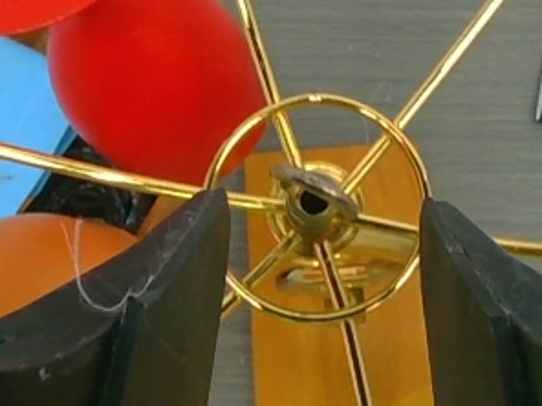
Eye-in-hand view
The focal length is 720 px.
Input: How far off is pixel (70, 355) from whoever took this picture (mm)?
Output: 69 millimeters
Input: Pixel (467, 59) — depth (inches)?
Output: 20.3 inches
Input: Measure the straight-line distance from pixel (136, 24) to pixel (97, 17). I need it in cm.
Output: 1.3 centimeters
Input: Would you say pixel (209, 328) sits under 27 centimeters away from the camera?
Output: yep
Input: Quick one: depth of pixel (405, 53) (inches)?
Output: 20.5 inches
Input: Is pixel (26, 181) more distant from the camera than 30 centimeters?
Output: yep
